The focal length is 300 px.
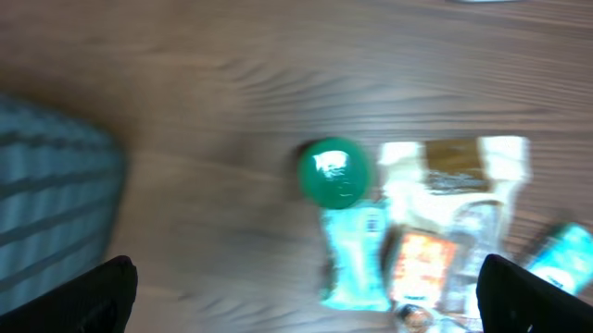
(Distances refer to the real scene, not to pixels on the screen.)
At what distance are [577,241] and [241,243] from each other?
0.374 metres

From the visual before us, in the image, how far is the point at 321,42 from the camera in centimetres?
34.2

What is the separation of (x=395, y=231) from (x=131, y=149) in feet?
1.058

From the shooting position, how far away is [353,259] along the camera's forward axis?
328 millimetres

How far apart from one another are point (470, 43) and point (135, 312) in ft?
1.677

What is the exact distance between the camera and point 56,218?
0.295 m

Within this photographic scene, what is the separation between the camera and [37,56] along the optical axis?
35.0cm

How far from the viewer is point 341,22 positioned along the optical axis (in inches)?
13.38

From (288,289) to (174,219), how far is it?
161 millimetres

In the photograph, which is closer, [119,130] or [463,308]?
[463,308]

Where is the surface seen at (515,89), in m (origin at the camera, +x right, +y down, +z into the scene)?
(0.249, -0.089, 0.341)

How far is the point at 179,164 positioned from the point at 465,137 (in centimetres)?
33.5

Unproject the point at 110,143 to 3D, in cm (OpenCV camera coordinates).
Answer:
(-21.7, -2.7, 34.8)

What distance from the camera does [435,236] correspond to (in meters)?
0.316

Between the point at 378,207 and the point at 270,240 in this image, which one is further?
the point at 270,240

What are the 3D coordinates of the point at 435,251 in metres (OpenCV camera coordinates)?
(0.144, 0.088, 0.313)

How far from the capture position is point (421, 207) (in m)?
0.333

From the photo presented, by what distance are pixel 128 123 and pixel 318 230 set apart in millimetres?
258

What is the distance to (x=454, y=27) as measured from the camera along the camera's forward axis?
0.337 meters

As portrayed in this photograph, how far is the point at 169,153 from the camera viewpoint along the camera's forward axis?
354mm
